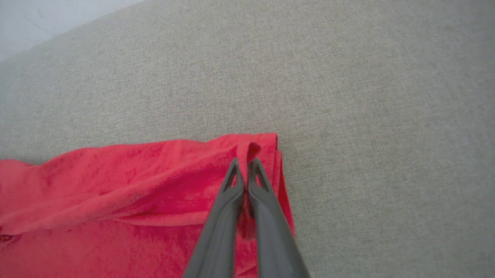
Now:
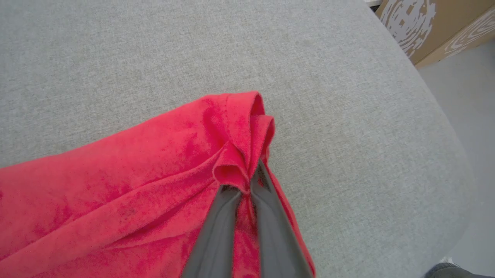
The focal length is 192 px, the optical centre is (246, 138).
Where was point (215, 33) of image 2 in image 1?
[354, 20]
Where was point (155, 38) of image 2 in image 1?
[301, 26]
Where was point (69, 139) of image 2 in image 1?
[238, 101]
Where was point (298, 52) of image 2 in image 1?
[441, 37]
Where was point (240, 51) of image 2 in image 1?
[381, 35]
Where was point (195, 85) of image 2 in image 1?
[340, 63]
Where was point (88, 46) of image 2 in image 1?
[246, 33]
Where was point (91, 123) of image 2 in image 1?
[255, 90]
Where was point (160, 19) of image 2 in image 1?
[302, 11]
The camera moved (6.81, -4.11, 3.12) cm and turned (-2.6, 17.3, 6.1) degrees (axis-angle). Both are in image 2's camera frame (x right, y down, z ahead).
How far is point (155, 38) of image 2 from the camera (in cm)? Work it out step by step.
Match in image 1: (301, 26)
Lens distortion: small
Without the rotation = (301, 26) rotated by (2.6, -17.3, -6.1) degrees = (230, 15)
Parallax in x = 230 - 155 = 75 px
Pixels from centre = 230 - 246 = -16 px
Depth = (focal length * move right - pixels from centre * move ahead) / parallax = (192 * 6.81 - (-16) * 3.12) / 75 = (1307.52 - (-49.92)) / 75 = 1357.44 / 75 = 18.1 cm
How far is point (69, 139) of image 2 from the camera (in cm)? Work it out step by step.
Match in image 1: (238, 101)
Lens distortion: too large to triangulate
Depth ~ 14.0 cm
